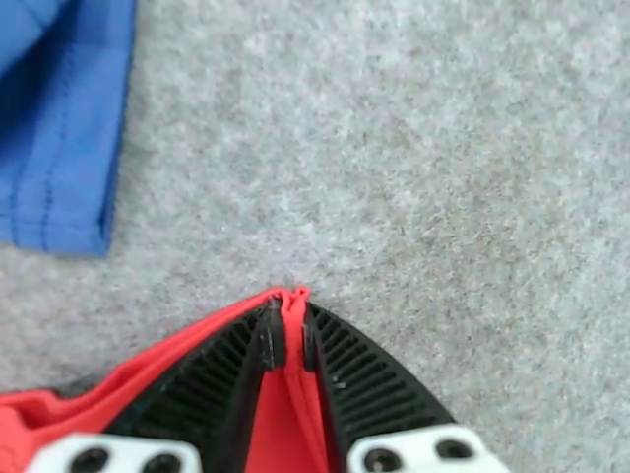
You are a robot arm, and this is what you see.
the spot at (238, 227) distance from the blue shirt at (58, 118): 5 cm.
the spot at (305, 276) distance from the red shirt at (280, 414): 4 cm.
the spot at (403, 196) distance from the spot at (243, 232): 5 cm.
